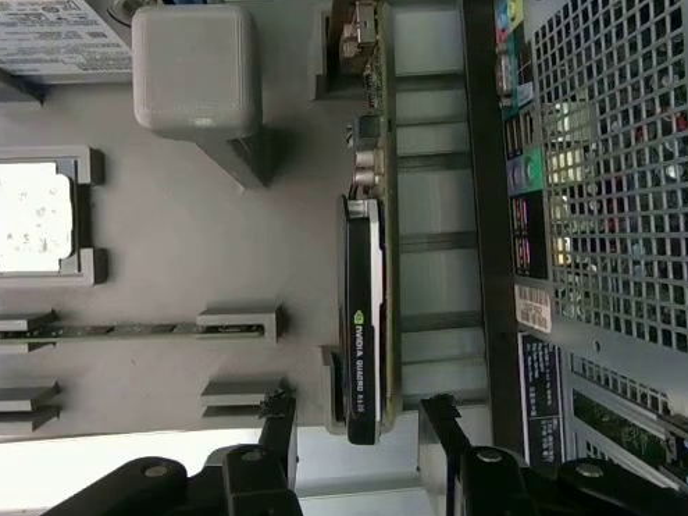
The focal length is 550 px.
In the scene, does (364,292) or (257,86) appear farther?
(364,292)

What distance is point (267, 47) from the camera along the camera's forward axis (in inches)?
10.35

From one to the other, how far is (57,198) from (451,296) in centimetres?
19.3

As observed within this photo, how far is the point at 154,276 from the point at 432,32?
182 millimetres

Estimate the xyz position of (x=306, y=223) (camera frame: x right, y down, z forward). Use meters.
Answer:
(-0.018, -0.017, 0.267)

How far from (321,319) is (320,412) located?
0.046 meters

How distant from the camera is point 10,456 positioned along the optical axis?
0.270 m

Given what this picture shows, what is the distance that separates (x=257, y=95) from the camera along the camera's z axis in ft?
0.430

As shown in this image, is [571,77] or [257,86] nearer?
[257,86]

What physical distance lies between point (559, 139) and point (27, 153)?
0.231m

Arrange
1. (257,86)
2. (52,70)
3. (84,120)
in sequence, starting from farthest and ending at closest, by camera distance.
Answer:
(84,120)
(52,70)
(257,86)

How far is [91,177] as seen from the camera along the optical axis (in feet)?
0.822

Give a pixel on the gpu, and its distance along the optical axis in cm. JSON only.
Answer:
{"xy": [364, 274], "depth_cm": 19.2}

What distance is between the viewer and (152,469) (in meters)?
0.099

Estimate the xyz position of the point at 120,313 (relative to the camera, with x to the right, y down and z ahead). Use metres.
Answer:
(-0.109, 0.027, 0.263)

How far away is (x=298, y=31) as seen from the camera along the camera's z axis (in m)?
0.263

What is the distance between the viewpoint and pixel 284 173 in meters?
0.265

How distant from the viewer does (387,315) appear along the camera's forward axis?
7.62 inches
